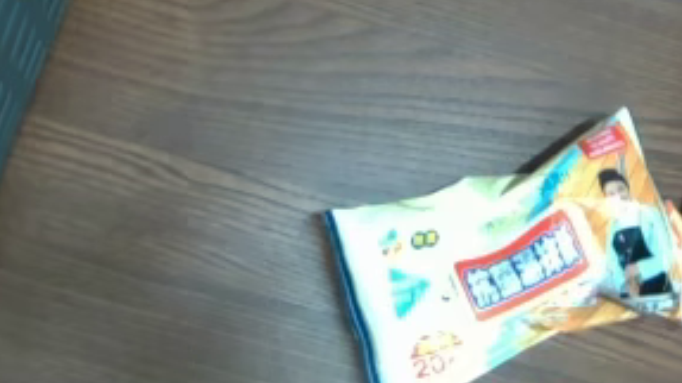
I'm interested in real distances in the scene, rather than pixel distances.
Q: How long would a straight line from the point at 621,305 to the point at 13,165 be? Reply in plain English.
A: Taking depth into account, the point at 621,305 and the point at 13,165 are 39.2 cm apart.
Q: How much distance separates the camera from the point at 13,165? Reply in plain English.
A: The distance from the camera to the point at 13,165 is 48.3 cm.
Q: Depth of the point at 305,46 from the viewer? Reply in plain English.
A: The distance between the lens and the point at 305,46 is 51.6 cm.
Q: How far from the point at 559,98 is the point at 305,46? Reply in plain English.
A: The estimated distance from the point at 559,98 to the point at 305,46 is 18.1 cm.
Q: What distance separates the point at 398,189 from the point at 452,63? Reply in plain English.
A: In the real scene, the point at 398,189 and the point at 452,63 are separated by 9.6 cm, point to point.
